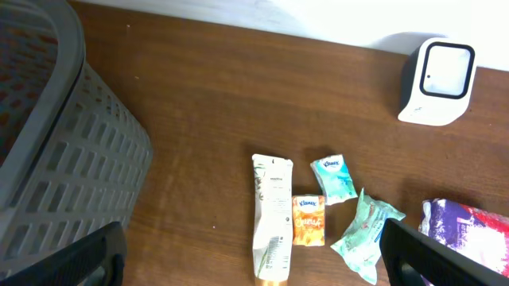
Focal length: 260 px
the barcode near 273,245 left or right of hand: right
the grey slatted basket near 55,151 left/right from fingers (centimetres): left: 17
forward reach from the fingertips to the grey slatted basket near 55,151 (centimetres): 12
forward reach from the fingertips to the barcode near 273,245 (centimetres): 20
